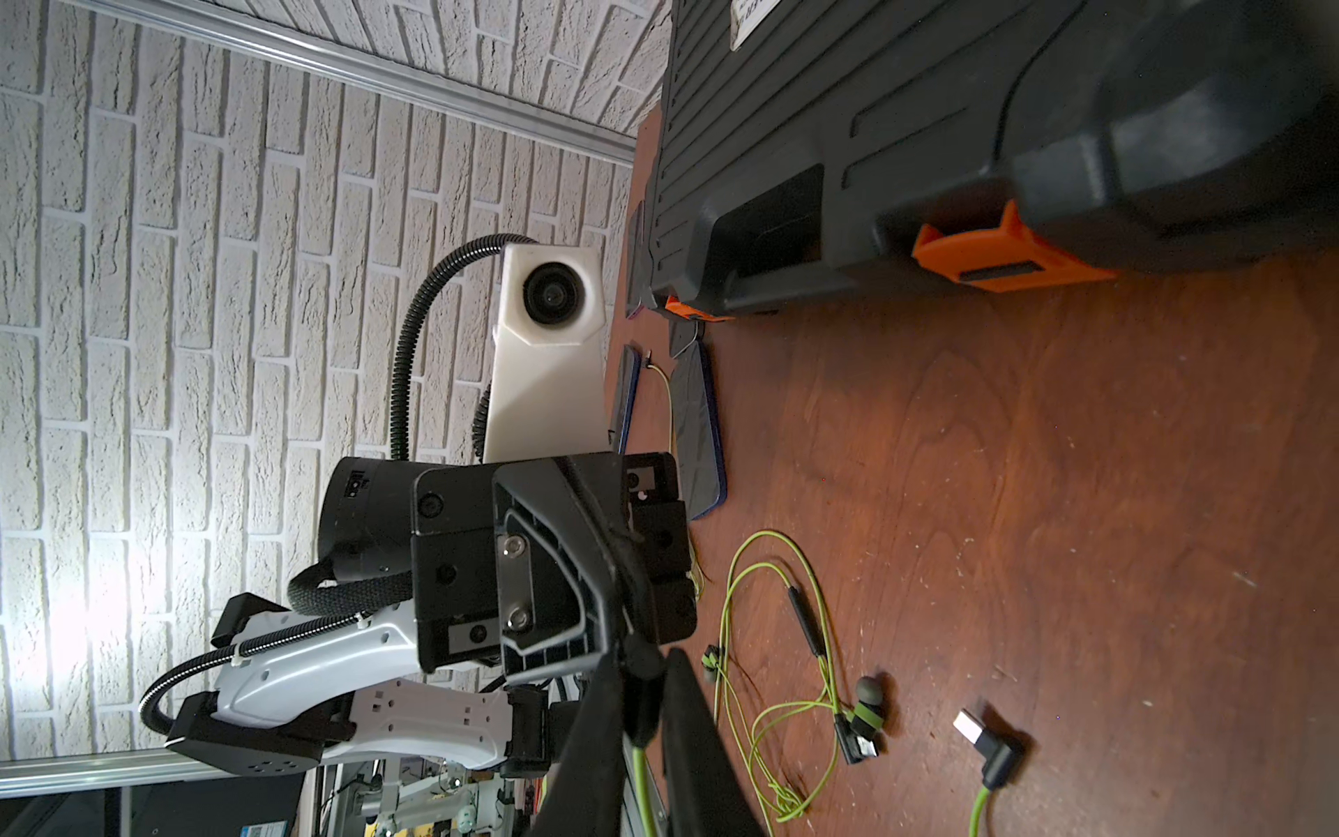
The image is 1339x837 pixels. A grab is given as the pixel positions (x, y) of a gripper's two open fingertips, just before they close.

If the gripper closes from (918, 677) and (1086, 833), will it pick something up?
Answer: Yes

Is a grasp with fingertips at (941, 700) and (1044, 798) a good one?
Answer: Yes

